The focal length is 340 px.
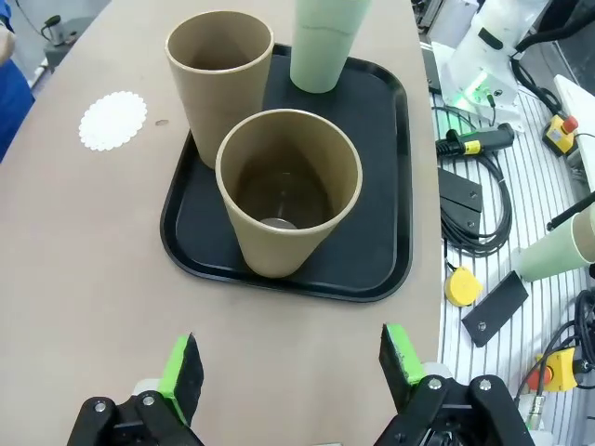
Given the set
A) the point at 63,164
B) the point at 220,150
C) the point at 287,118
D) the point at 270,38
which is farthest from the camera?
the point at 63,164

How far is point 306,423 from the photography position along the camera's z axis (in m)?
0.281

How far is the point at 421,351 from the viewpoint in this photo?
1.042 ft

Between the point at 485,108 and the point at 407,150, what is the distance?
41.7 cm

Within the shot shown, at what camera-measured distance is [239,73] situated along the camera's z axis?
0.723 ft

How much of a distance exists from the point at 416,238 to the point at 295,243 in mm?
218

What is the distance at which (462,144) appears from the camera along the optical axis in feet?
1.849

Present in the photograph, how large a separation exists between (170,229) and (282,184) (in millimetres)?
126

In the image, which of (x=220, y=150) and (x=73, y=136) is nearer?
(x=220, y=150)

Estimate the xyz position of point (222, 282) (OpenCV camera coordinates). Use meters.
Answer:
(-0.071, 0.055, 0.322)

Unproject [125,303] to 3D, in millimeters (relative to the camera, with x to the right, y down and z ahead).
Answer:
(-170, 77, 300)

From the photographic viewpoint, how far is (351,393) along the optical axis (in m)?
0.296

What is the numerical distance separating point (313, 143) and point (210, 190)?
16.2 centimetres

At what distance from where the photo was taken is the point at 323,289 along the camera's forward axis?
0.328 meters

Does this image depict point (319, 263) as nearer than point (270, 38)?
No

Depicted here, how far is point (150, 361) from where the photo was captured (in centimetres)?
28.4

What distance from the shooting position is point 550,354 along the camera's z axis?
1.412 ft
